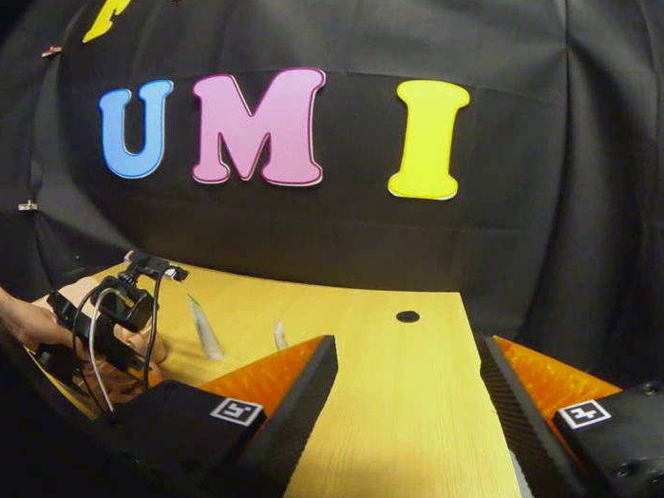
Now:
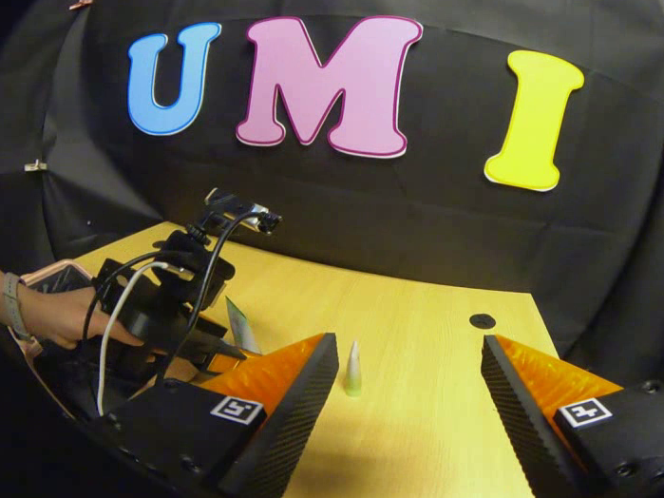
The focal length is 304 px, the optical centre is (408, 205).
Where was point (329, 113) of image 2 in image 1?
[260, 153]
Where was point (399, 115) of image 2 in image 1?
[313, 150]
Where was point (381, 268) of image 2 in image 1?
[321, 279]
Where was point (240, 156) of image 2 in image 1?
[197, 192]
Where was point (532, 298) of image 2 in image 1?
[460, 296]
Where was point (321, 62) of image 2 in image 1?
[250, 111]
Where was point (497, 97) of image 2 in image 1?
[392, 124]
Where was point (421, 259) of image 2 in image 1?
[352, 269]
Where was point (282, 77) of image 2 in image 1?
[222, 126]
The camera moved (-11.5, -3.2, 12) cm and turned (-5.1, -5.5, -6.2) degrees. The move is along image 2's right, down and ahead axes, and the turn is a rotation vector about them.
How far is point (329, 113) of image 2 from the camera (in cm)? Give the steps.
In image 1: (260, 153)
Lens distortion: too large to triangulate
Estimated depth ≈ 55.0 cm
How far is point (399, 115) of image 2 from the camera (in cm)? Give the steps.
In image 1: (313, 150)
Lens distortion: too large to triangulate
Estimated depth ≈ 54.5 cm
